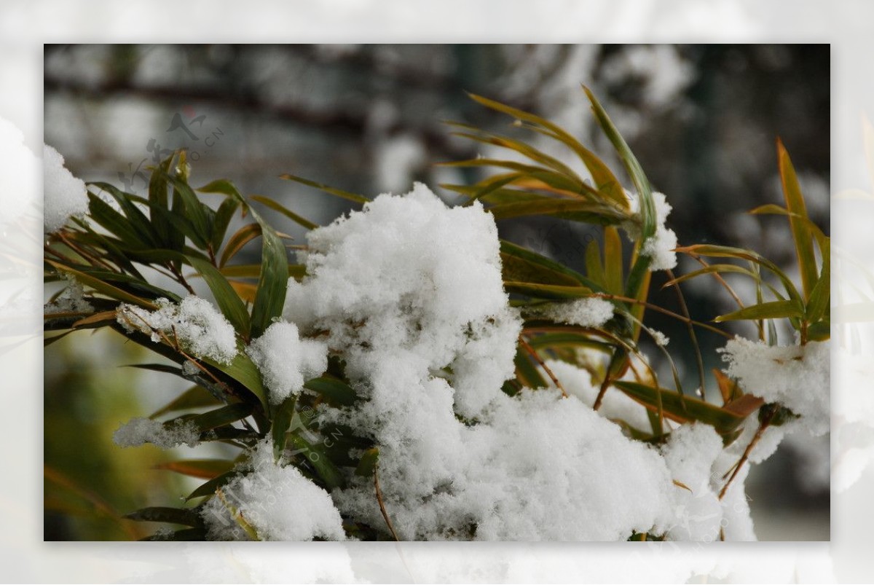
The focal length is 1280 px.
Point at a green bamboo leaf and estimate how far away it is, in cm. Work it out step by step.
Location: (798, 224)
Endpoints: (778, 140), (808, 297)
Apparent size = √((808 − 778)² + (297 − 140)²) = 160 px
Actual size ≈ 8.6 cm
Depth = focal length × actual size / apparent size = 1280 × 8.6 / 160 = 68.8 cm
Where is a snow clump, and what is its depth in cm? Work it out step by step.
Location: (456, 394)
Endpoints: (327, 226), (582, 538)
Apparent size = √((582 − 327)² + (538 − 226)²) = 403 px
Actual size ≈ 20.7 cm
Depth = focal length × actual size / apparent size = 1280 × 20.7 / 403 = 65.7 cm
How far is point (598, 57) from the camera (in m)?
0.695
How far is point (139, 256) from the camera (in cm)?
66.4
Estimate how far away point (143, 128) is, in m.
0.689
